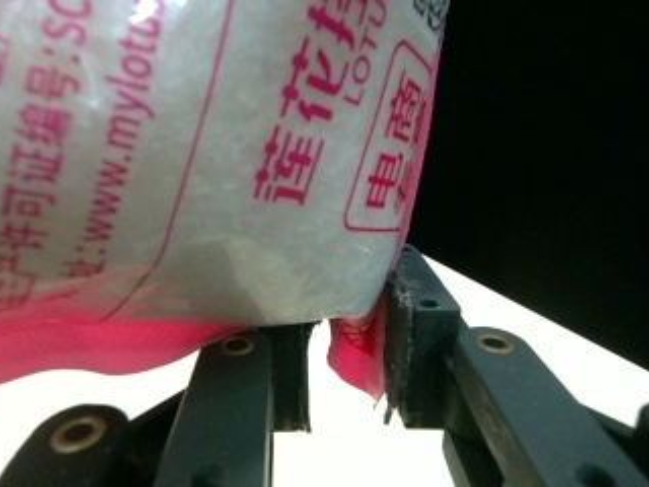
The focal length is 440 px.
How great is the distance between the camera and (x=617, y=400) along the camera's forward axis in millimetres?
245

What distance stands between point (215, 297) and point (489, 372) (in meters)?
0.041

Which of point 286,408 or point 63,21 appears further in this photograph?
point 286,408

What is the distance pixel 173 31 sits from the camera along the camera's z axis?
0.043 metres

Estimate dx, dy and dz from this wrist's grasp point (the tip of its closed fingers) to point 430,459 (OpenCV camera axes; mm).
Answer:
(39, 80, 66)

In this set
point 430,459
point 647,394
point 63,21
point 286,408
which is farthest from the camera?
point 647,394

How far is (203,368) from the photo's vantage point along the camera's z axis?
6.6 centimetres

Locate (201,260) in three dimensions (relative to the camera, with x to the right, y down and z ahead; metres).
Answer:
(-0.017, 0.002, 0.058)

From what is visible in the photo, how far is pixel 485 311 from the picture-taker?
11.58 inches

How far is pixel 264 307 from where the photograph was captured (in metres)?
0.069

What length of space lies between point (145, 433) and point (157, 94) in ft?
0.155

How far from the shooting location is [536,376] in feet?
0.212

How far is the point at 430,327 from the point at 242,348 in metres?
0.032

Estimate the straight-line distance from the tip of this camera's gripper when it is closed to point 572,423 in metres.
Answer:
0.066

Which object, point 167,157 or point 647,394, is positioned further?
point 647,394

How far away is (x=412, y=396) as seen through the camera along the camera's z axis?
0.263ft

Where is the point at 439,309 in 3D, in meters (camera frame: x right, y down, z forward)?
(0.019, 0.011, 0.075)

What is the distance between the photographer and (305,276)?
70mm

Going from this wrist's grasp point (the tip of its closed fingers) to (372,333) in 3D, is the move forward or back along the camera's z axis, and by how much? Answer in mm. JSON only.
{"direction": "back", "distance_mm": 23}

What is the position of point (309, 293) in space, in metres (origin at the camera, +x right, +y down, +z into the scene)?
(-0.003, 0.008, 0.072)

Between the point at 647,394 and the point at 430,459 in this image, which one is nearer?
the point at 430,459

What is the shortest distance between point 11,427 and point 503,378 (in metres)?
0.158

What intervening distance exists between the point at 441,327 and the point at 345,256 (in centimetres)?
2.1

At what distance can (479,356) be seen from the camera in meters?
0.069

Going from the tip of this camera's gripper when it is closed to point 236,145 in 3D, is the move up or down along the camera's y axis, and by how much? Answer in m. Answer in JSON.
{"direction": "up", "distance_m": 0.019}

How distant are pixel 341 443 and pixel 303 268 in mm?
130

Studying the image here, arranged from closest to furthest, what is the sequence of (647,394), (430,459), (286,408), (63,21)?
(63,21), (286,408), (430,459), (647,394)
